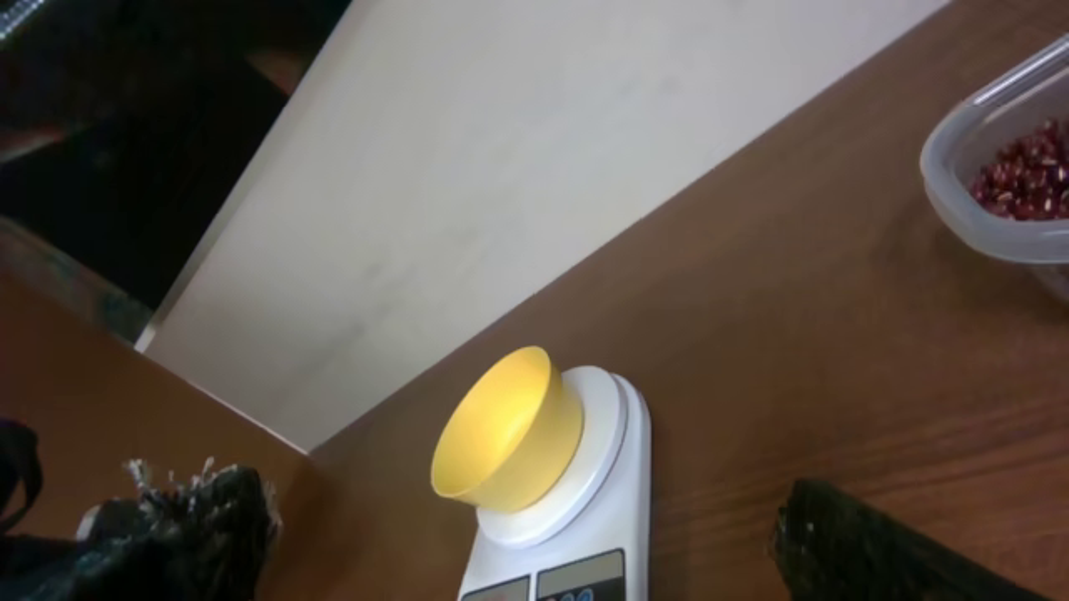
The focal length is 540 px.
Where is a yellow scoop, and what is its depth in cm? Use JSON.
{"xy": [510, 401], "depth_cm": 42.2}
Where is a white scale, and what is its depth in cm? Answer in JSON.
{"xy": [558, 551], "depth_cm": 32.6}
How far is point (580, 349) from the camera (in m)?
0.53
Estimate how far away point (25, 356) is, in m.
0.88
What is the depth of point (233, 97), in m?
0.72
